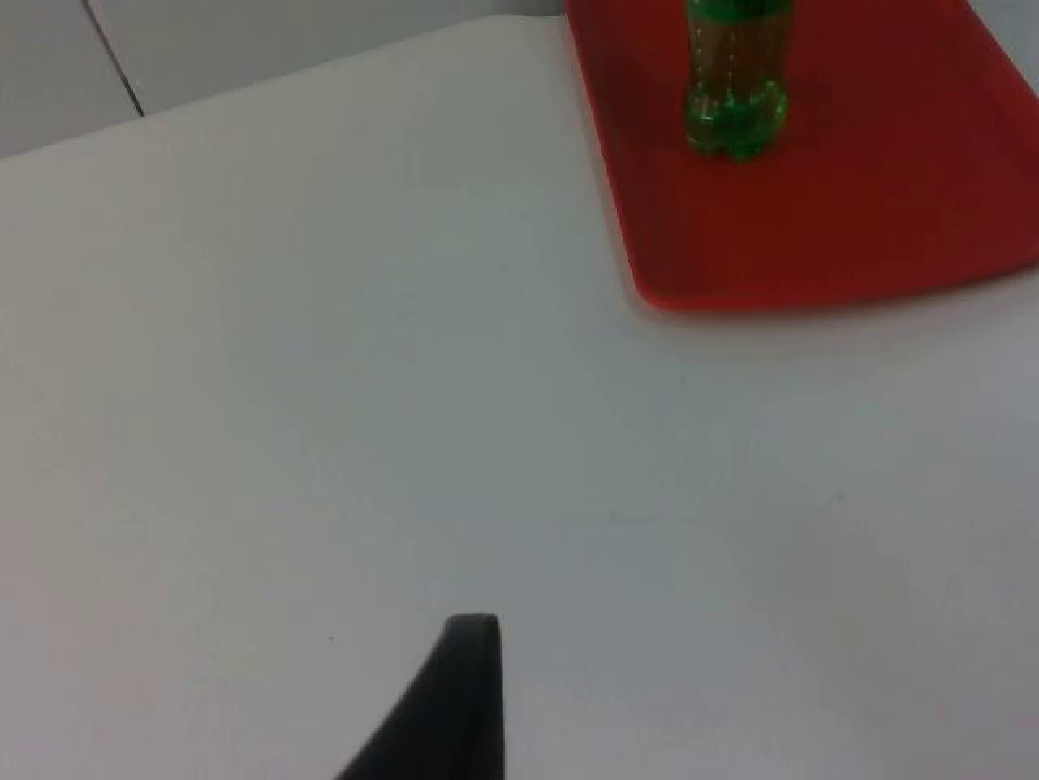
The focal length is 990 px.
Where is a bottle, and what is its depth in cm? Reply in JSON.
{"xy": [737, 36], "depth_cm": 54.4}
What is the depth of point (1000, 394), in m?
0.48
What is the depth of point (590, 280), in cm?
56.7
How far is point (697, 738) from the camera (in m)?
0.40
